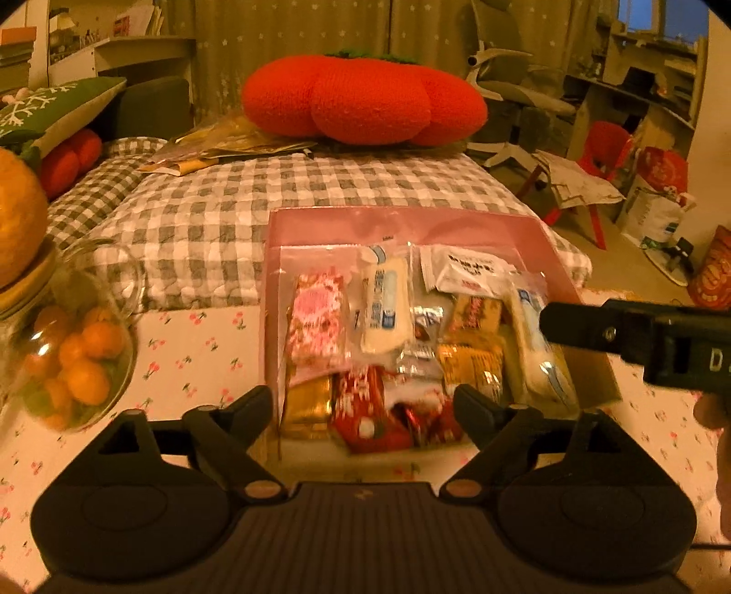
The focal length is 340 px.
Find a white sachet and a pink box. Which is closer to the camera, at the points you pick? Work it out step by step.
White sachet: pixel (471, 270), depth ≈ 26.8 cm
Pink box: pixel (411, 224), depth ≈ 29.6 cm
Comparison: 26.8 < 29.6
Answer: white sachet
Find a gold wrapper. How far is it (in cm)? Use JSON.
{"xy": [309, 407], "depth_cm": 20.8}
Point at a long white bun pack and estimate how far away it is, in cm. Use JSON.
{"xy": [384, 311], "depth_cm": 23.0}
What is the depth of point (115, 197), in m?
0.407
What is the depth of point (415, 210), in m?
0.286
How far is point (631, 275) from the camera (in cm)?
101.0
